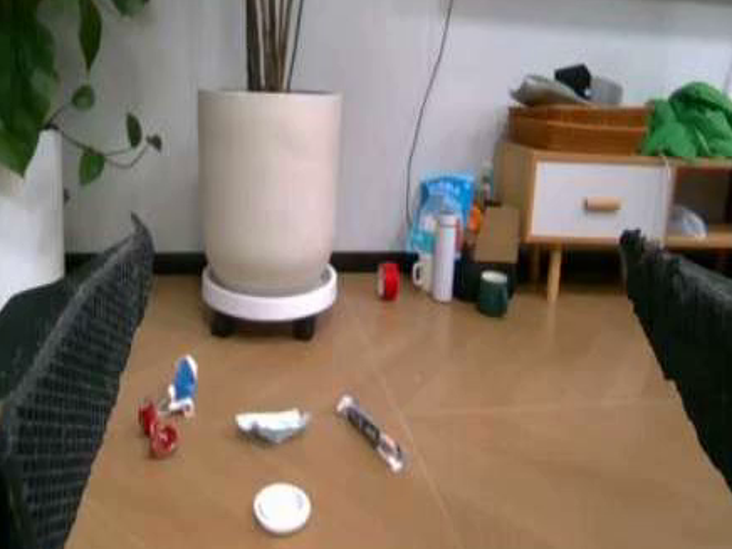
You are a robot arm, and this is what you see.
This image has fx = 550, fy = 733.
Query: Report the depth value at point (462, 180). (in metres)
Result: 1.92 metres.
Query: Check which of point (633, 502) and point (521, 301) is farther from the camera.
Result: Point (521, 301).
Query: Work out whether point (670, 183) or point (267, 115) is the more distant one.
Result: Point (670, 183).
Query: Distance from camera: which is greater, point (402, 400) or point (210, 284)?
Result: Point (210, 284).
